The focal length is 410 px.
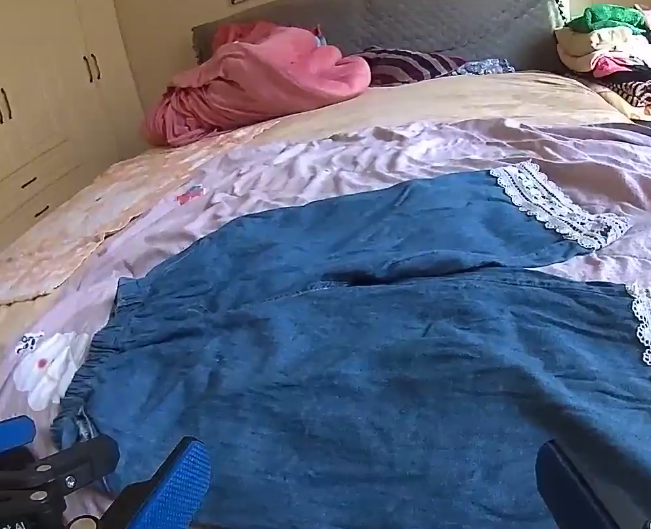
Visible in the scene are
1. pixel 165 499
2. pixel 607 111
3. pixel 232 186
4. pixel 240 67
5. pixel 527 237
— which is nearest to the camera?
pixel 165 499

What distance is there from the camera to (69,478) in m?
0.124

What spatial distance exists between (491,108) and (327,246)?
2.554 feet

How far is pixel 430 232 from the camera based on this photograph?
0.375 metres

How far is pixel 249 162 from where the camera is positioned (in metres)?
0.812

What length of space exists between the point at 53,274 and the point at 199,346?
52.6 cm

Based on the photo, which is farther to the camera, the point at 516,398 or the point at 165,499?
the point at 516,398

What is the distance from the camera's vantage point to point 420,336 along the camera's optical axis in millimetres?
243

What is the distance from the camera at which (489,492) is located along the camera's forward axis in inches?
6.05

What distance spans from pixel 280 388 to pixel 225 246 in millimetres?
206

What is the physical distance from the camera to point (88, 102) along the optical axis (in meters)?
2.308

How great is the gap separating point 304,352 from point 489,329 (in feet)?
0.398

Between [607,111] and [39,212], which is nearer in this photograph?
[607,111]

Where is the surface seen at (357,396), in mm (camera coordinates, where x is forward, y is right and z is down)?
(221, 18, 75)

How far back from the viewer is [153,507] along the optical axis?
0.246 ft

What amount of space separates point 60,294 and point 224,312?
1.252 ft

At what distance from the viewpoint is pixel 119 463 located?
0.721 feet

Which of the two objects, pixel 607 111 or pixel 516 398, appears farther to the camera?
pixel 607 111

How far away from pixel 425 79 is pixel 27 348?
1710 mm

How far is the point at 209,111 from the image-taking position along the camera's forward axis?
1.527 metres

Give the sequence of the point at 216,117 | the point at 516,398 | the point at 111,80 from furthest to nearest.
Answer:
the point at 111,80, the point at 216,117, the point at 516,398

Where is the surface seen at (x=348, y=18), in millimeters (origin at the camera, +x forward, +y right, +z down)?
(1940, 83, -1382)

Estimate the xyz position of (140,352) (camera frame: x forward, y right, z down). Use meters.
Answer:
(0.306, -0.156, 0.067)
